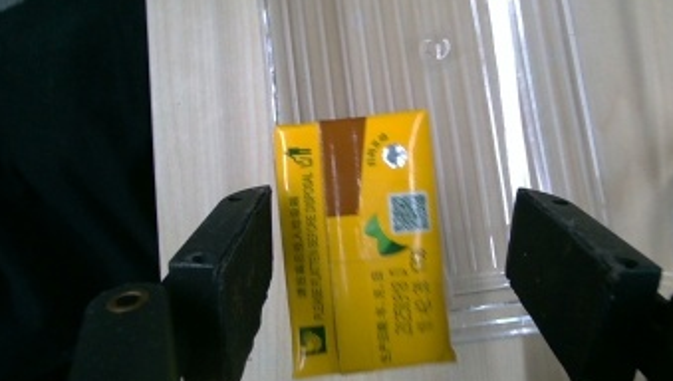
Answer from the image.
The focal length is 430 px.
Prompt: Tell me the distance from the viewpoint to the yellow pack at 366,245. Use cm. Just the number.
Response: 10.3

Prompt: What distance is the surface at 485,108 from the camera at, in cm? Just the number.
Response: 22.3

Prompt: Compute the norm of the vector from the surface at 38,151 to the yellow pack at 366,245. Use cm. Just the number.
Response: 24.7

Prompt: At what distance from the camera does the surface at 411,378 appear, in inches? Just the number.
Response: 8.3

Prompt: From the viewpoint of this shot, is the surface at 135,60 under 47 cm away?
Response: Yes

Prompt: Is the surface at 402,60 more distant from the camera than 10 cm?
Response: Yes

